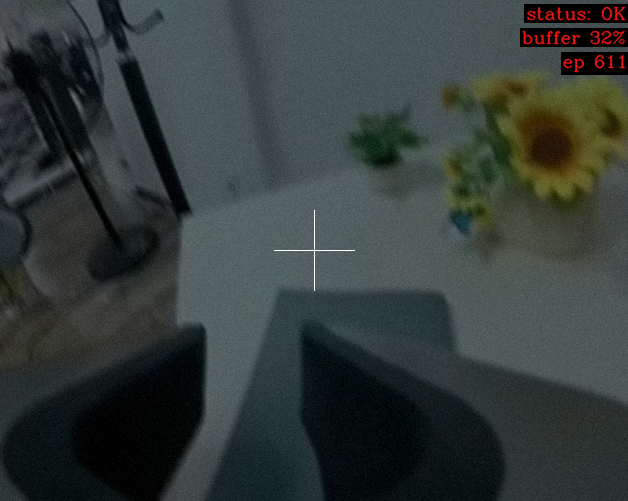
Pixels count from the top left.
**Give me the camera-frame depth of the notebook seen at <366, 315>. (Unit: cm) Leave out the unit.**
29.3

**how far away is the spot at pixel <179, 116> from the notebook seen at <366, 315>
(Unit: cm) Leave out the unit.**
124.4

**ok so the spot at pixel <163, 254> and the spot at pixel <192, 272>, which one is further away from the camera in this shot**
spot at pixel <163, 254>

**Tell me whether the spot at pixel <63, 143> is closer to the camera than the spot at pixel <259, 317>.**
No.

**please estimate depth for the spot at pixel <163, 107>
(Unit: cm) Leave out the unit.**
123.3

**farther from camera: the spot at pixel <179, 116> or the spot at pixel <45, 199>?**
spot at pixel <45, 199>

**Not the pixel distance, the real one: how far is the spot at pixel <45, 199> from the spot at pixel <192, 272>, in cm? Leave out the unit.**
275.1

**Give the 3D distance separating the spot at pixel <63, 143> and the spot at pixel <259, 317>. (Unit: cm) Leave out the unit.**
141.4

